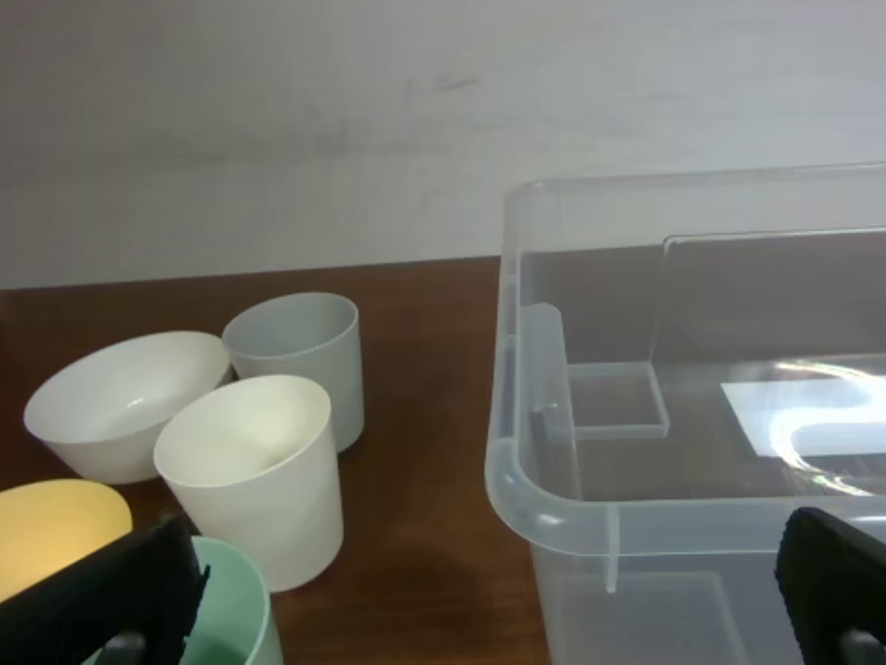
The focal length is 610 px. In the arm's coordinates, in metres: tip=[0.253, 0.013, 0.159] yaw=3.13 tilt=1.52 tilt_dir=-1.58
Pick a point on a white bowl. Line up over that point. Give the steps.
White bowl: pixel (104, 404)
Where the gripper would land: below the picture
Gap right in the picture ≈ -0.272 m
Gap up in the picture ≈ 0.260 m
Picture right, in the arm's axes = (cos(yaw), sin(yaw)) = (cos(3.13), sin(3.13)) = (-1.000, 0.012)
Picture up, in the arm's axes = (-sin(yaw), cos(yaw)) = (-0.012, -1.000)
Move = gap right · picture right + gap up · picture up = -0.272 · (-1.000, 0.012) + 0.260 · (-0.012, -1.000) = (0.269, -0.263) m
New position = tip + move = (0.253, 0.013) + (0.269, -0.263) = (0.522, -0.250) m
Length of the move = √(0.269² + (-0.263)²) = 0.376 m
Lined up before moving (within 0.02 m)? 0.376 ≥ 0.02, so no
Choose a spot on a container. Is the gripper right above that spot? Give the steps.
Container: pixel (796, 337)
Where the gripper would land: below the picture
Gap right in the picture ≈ 0.190 m
Gap up in the picture ≈ 0.282 m
Picture right, in the arm's axes = (cos(yaw), sin(yaw)) = (cos(3.13), sin(3.13)) = (-1.000, 0.012)
Picture up, in the arm's axes = (-sin(yaw), cos(yaw)) = (-0.012, -1.000)
Move = gap right · picture right + gap up · picture up = 0.190 · (-1.000, 0.012) + 0.282 · (-0.012, -1.000) = (-0.193, -0.280) m
New position = tip + move = (0.253, 0.013) + (-0.193, -0.280) = (0.060, -0.267) m
Length of the move = √((-0.193)² + (-0.280)²) = 0.340 m
Lined up (within 0.02 m)? 0.340 ≥ 0.02, so no
